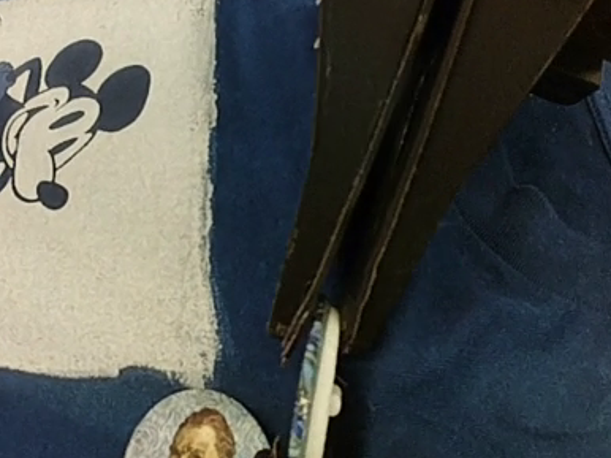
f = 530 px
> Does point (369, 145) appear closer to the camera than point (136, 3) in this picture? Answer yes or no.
Yes
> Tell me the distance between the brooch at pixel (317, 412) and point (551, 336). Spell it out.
Three inches
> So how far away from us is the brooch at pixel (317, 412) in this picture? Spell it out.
Three inches
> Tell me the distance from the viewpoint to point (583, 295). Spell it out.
Five inches
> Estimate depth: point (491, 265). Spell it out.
Five inches
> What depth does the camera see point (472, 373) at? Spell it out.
Five inches
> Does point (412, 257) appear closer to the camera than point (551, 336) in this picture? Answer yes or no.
Yes
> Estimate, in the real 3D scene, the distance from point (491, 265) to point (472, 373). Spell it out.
One inch
